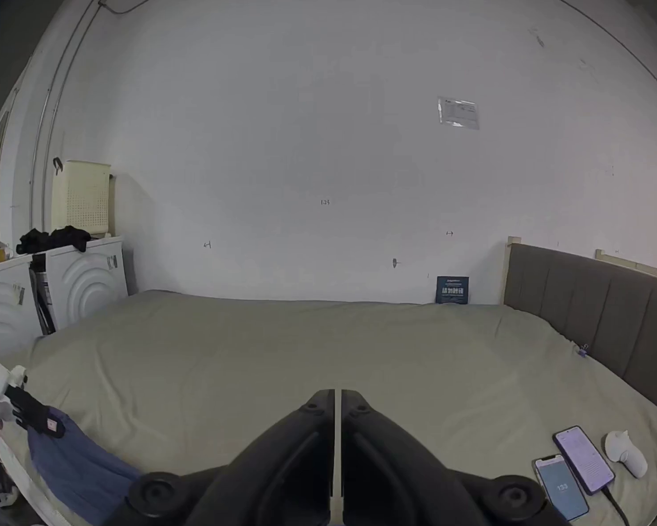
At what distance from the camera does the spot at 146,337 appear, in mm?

695 mm

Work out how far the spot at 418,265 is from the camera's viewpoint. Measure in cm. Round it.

117 cm

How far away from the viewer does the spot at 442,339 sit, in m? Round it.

0.71 m

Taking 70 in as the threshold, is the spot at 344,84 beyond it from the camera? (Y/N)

N

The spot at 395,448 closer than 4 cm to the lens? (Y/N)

N

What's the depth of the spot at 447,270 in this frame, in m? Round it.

1.16 m

